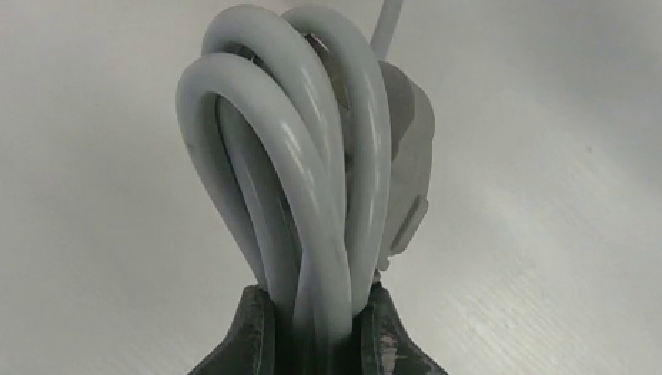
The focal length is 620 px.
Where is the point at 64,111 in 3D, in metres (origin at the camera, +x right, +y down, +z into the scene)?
(-0.127, -0.036, 0.296)

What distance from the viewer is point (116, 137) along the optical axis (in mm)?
298

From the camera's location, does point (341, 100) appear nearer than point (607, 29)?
Yes

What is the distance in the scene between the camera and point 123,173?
0.976 feet

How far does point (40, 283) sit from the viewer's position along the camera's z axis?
288 millimetres

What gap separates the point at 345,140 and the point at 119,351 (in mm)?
218

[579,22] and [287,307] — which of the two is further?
[579,22]

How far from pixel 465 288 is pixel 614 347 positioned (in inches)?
3.43

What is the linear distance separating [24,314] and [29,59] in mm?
121

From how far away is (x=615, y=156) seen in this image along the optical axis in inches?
12.92

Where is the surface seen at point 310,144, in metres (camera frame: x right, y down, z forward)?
(-0.004, -0.007, 0.106)

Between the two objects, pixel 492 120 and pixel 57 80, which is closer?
pixel 57 80

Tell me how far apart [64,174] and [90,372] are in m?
0.095

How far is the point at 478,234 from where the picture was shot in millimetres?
316

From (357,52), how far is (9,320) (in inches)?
9.59

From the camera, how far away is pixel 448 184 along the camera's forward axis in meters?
0.316

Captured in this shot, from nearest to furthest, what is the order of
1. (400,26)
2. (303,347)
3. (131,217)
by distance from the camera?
1. (303,347)
2. (131,217)
3. (400,26)

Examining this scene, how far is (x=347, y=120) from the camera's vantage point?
0.121 meters

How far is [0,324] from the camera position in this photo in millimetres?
285

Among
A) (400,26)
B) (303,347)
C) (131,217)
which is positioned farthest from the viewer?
(400,26)

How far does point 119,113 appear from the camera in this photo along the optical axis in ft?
0.983

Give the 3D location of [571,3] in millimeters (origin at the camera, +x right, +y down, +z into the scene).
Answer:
(128, -98, 332)

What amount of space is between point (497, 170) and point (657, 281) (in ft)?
0.349
